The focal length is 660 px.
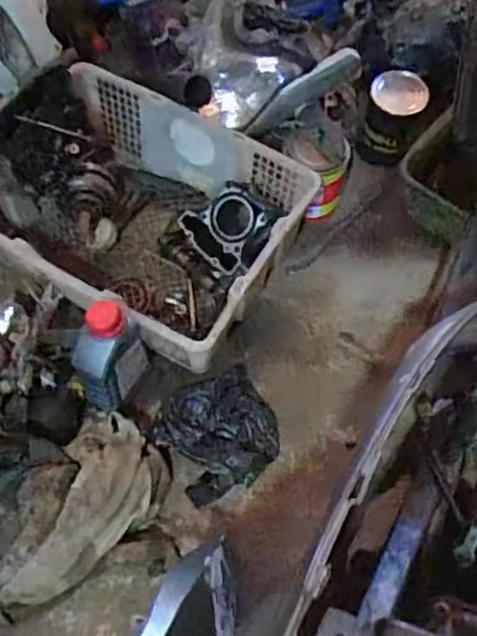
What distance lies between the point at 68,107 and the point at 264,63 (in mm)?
330

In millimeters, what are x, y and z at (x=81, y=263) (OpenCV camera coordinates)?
(-273, -94, 1161)

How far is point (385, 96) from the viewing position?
1.16 m

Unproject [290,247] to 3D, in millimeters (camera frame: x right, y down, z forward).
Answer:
(92, -124, 1170)

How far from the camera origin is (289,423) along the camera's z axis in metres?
1.00

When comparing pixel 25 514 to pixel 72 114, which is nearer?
pixel 25 514

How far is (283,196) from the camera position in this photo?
1.09 metres

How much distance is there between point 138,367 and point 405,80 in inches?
26.86

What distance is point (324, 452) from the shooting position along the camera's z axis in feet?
3.23

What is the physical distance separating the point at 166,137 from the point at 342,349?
464mm

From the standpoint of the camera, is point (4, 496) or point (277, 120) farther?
point (277, 120)

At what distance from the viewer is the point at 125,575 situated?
905 millimetres

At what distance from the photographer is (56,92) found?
1079 mm

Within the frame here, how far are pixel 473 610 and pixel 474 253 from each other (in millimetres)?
636

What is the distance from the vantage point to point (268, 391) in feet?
3.39

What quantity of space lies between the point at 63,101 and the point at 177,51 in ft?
0.99

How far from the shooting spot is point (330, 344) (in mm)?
1071

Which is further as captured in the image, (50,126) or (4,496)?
(50,126)

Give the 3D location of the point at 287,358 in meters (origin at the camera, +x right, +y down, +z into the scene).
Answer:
(0.078, 0.066, 1.061)

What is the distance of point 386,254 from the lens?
1.16 meters

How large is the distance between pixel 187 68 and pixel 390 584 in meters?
1.09
